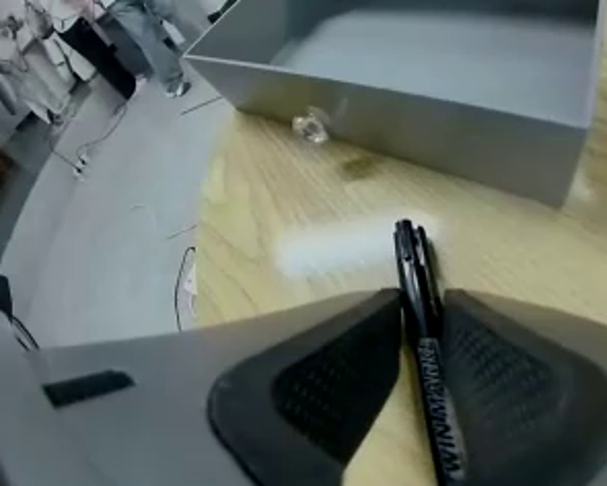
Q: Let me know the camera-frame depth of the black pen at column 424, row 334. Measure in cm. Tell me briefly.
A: It's 10.7 cm away.
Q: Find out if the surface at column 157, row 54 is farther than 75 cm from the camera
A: yes
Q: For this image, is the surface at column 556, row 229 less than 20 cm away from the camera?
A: yes
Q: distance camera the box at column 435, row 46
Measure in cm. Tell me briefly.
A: It's roughly 14.9 cm from the lens.
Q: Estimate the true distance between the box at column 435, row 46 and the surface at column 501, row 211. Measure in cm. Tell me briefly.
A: Just about 11.7 cm.
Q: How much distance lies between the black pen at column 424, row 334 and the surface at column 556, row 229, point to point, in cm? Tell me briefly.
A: Roughly 6.4 cm.
